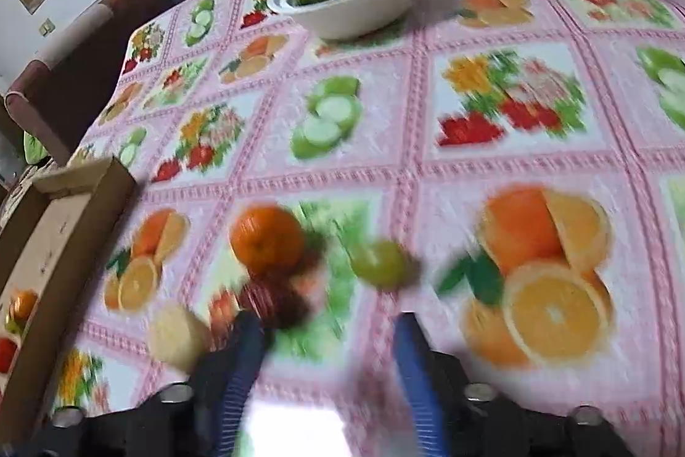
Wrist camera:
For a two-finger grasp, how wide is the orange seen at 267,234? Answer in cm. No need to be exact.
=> 4 centimetres
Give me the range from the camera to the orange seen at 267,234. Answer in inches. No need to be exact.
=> 7 inches
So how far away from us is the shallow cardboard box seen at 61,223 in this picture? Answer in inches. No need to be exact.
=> 13 inches
